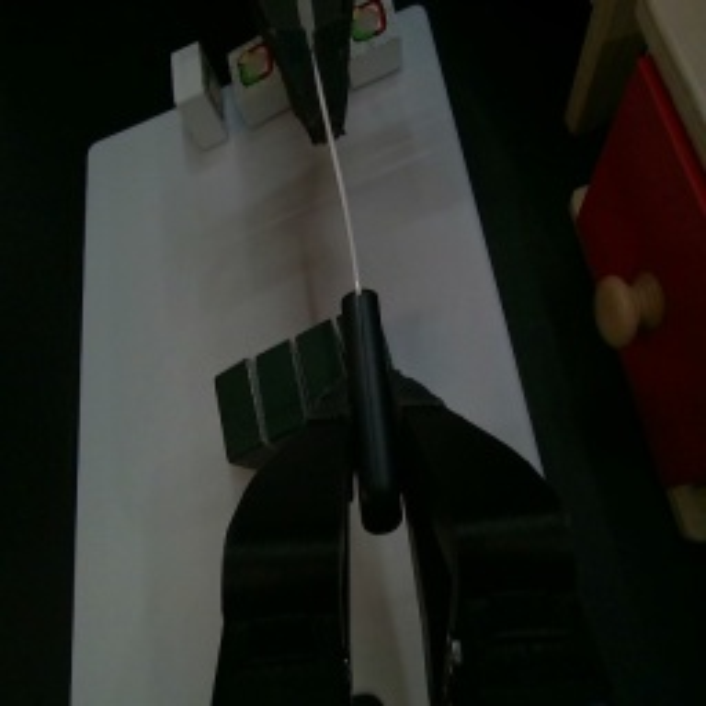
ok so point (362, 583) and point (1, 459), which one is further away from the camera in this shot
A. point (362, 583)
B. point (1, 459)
B. point (1, 459)
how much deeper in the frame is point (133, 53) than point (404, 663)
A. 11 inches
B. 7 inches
B. 7 inches
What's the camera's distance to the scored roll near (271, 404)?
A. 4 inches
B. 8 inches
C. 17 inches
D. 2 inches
B. 8 inches
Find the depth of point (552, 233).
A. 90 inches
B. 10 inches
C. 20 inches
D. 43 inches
B. 10 inches
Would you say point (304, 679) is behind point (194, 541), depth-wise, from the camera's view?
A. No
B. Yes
A. No
